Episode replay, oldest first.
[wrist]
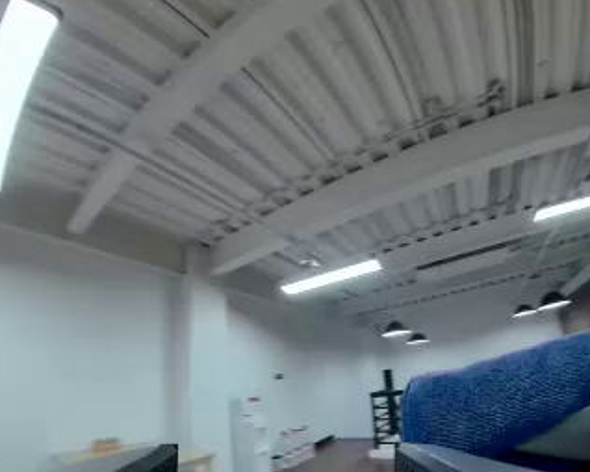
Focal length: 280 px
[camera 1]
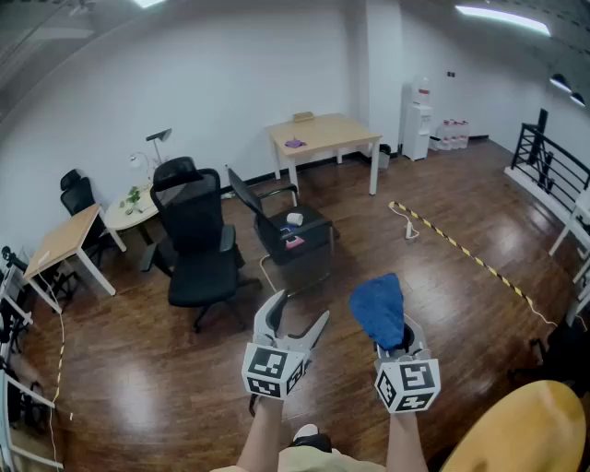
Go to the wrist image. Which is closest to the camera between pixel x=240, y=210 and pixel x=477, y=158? pixel x=477, y=158
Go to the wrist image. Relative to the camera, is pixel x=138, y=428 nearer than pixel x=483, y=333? yes
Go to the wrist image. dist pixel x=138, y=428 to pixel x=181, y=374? 67 cm
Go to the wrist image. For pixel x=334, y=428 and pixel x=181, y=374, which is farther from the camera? pixel x=334, y=428
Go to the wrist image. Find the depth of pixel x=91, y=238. 221 cm
